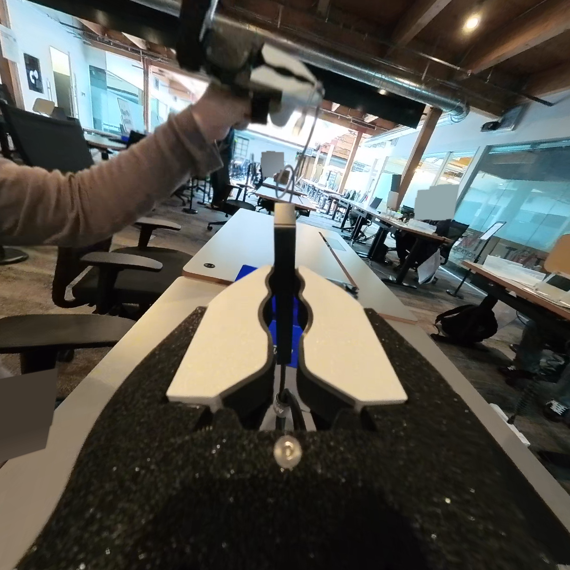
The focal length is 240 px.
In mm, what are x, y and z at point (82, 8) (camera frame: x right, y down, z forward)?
(-3295, -4490, 3883)

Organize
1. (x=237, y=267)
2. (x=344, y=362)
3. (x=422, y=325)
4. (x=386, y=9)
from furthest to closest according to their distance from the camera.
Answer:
(x=386, y=9)
(x=422, y=325)
(x=237, y=267)
(x=344, y=362)

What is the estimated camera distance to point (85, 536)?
0.04 metres

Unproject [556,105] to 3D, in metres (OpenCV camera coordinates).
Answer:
(4.090, -2.699, 3.603)

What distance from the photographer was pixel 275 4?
3.68m

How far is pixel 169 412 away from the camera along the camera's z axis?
0.197 ft

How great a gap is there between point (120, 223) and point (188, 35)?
27.6 cm

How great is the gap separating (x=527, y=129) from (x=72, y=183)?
20.076 ft

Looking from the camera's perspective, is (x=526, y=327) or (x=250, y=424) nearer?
(x=250, y=424)

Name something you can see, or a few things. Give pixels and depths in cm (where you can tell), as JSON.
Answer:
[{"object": "slim black hub", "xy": [283, 296], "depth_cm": 12.8}, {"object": "long white table", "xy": [246, 240], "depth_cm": 108.8}, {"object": "backpack", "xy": [465, 324], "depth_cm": 218.3}, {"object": "thin cable", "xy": [307, 142]}]

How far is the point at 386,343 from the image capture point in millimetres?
80

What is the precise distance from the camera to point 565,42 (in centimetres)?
315.6

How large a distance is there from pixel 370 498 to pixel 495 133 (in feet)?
21.80

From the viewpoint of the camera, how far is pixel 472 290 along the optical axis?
4127mm

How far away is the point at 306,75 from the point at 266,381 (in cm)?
36.7

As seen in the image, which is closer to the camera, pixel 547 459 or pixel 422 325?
pixel 547 459

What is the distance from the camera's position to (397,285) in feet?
11.12

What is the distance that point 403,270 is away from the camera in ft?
10.81
